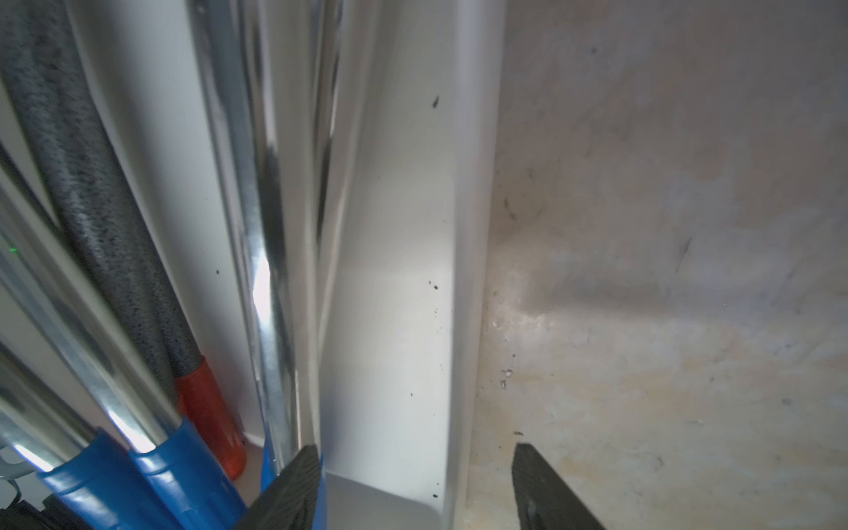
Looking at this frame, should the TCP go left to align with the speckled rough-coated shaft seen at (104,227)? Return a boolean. True
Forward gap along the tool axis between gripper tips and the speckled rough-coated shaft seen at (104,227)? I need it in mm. Approx. 66 millimeters.
